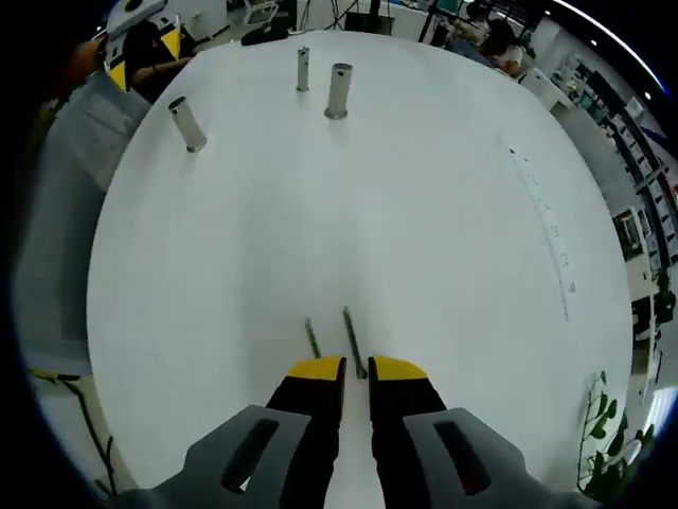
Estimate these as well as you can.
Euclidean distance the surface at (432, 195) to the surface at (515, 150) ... 239 millimeters
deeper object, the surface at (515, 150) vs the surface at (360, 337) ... the surface at (515, 150)
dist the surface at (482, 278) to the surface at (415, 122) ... 196 millimeters
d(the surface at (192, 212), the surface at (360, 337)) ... 172 millimeters
